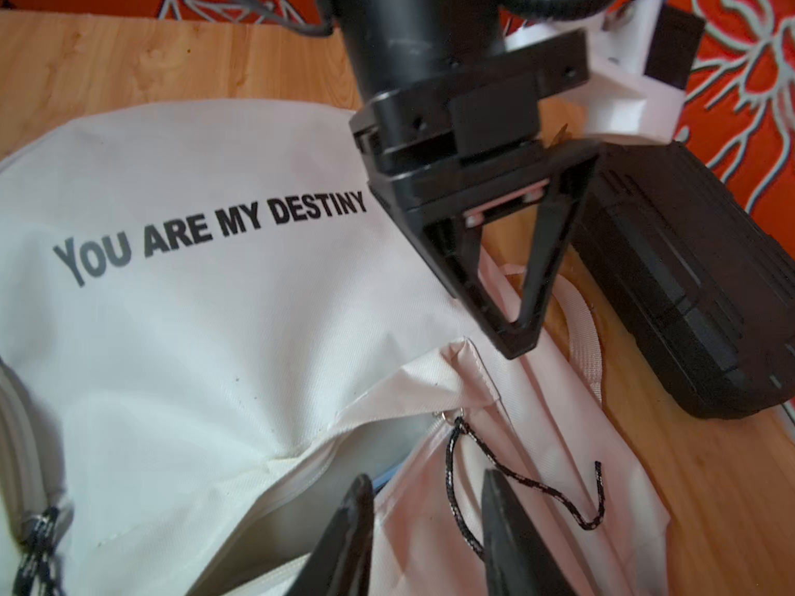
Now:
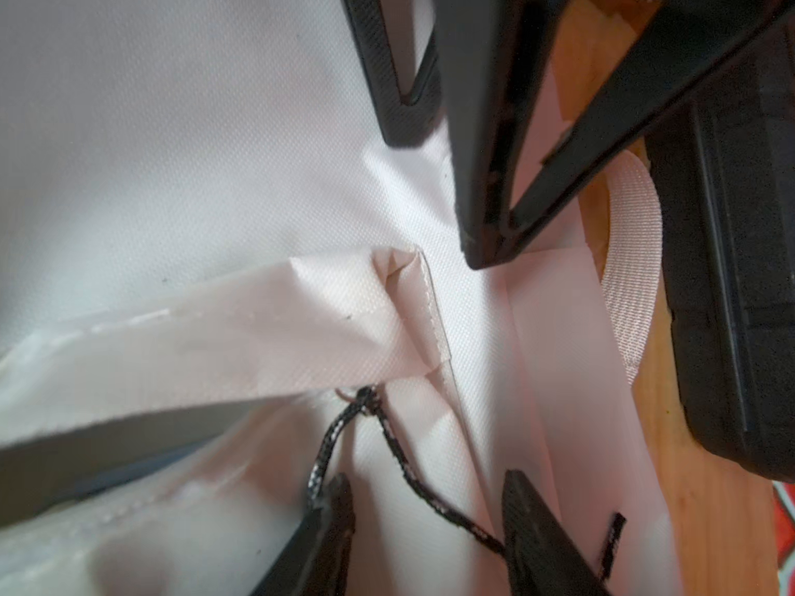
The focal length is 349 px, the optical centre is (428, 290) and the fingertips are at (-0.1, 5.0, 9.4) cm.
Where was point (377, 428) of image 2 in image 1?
[472, 439]
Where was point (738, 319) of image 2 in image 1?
[657, 325]
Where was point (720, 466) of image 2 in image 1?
[726, 427]
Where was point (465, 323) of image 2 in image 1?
[506, 380]
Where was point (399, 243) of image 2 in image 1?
[453, 339]
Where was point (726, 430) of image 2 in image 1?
[690, 396]
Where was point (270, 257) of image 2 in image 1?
[393, 368]
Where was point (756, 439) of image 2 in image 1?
[705, 394]
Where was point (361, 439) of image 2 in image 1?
[465, 447]
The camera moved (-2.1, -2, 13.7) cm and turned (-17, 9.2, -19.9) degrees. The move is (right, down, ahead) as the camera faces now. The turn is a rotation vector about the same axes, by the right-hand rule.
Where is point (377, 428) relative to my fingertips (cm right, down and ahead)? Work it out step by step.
Same point in image 1: (472, 439)
Lens distortion: small
Without the rotation = (472, 439) rotated by (17, -9.2, 19.9) degrees = (383, 325)
Shift in y = 325 - 428 = -103 px
Pixels from centre = 325 - 290 = 35 px
Depth = (focal length * move down - pixels from centre * move ahead) / shift = (349 * (-2) - 35 * 13.7) / (-103) = (-698 - 479.5) / (-103) = -1177.5 / (-103) = 11.4 cm
Right of the camera ≈ -1.7 cm
Down from the camera ≈ 4.2 cm
From the fingertips = (right, down, depth) - fingertips = (-1.7, 4.2, 11.4) - (-0.1, 5.0, 9.4) = (-1.6, -0.8, 2.0) cm
Between the fingers? no
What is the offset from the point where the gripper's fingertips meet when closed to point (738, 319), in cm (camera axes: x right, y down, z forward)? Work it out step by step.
Same point in image 1: (657, 325)
Lens distortion: small
Without the rotation = (657, 325) rotated by (17, -9.2, 19.9) degrees = (576, 284)
Shift in x = 576 - 738 = -162 px
Pixels from centre = 576 - 428 = 148 px
Depth = (focal length * move right - pixels from centre * move ahead) / shift = (349 * (-2.1) - 148 * 13.7) / (-162) = (-732.9 - 2027.6) / (-162) = -2760.5 / (-162) = 17.0 cm
Right of the camera ≈ 15.2 cm
Down from the camera ≈ 1.3 cm
From the fingertips = (right, down, depth) - fingertips = (15.2, 1.3, 17.0) - (-0.1, 5.0, 9.4) = (15.3, -3.7, 7.6) cm
Between the fingers? no
